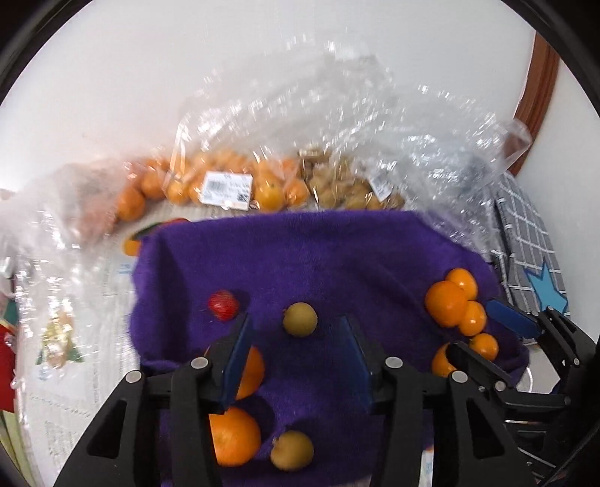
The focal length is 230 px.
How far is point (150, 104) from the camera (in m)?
0.212
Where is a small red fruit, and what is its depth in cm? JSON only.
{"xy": [224, 305], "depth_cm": 16.2}
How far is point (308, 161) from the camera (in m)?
0.260
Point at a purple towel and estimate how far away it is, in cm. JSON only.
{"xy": [371, 266], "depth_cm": 21.5}
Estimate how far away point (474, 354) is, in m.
0.099
